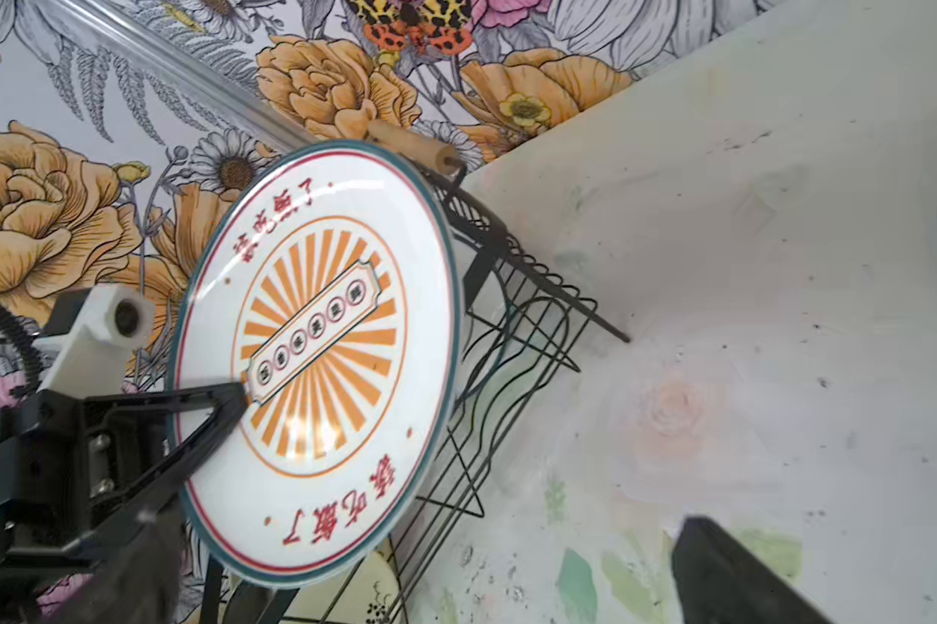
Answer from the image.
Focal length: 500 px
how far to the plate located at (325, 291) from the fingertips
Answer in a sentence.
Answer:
Right now, the plate located at (325, 291) is 15.3 cm from the gripper tips.
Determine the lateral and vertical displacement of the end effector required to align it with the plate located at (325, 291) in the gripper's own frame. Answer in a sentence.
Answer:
Aligning the claw with the plate located at (325, 291) in the end effector's frame takes 4.5 cm left and 3.1 cm down.
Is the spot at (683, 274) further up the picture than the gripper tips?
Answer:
Yes.
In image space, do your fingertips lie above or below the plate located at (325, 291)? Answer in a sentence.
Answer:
The fingertips appear below the plate located at (325, 291) in the 2D image.
